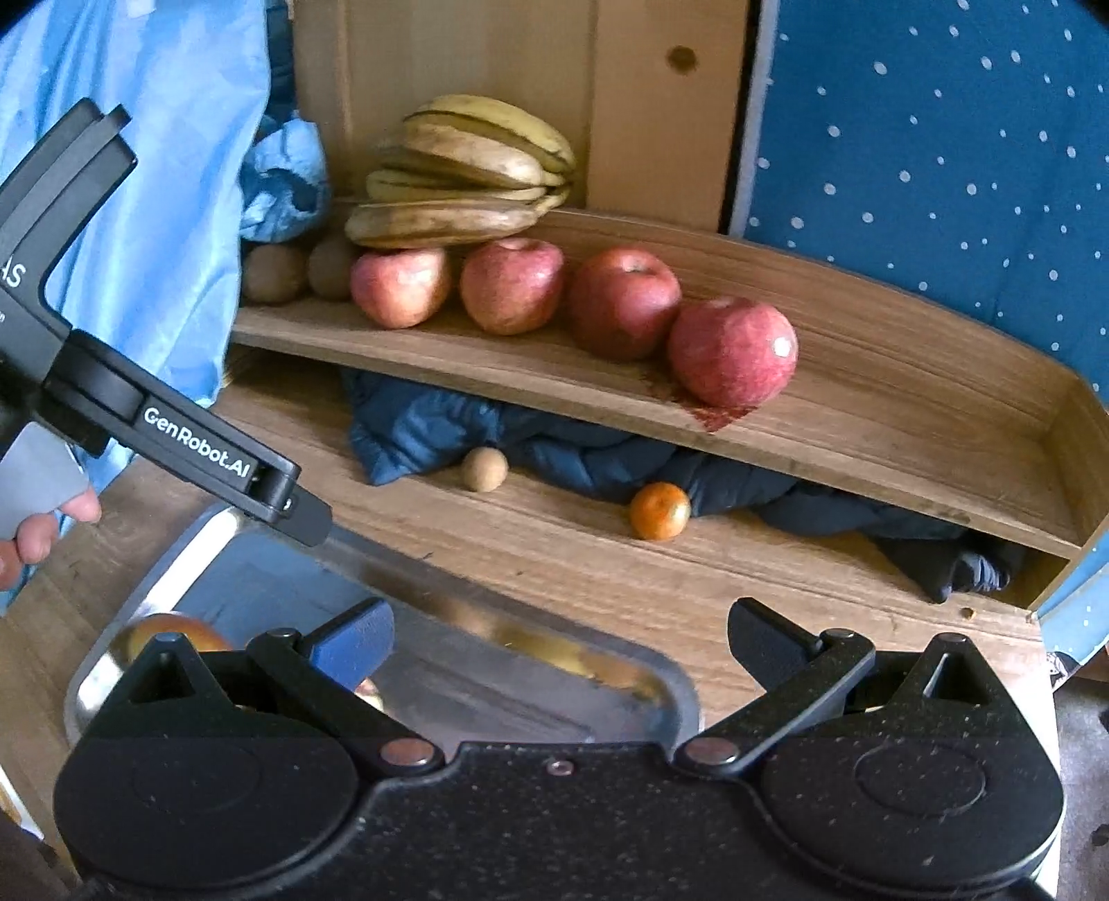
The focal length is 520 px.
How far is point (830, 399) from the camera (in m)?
0.29
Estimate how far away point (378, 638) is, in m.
0.11
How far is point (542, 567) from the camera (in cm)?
29.0
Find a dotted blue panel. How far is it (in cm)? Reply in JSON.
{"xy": [936, 174], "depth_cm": 20.7}
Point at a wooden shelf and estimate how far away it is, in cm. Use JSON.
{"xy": [867, 416], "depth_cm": 28.4}
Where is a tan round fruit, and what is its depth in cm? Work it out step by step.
Pixel: (486, 470)
Endpoints: (460, 470), (508, 470)
Span in pixels = 508 - 460 = 48 px
Actual span: about 3.0 cm
Distance from the camera = focal length * actual span / span in pixels = 520 * 3.0 / 48 = 32.5 cm
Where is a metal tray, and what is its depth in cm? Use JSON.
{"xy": [500, 624], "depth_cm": 25.8}
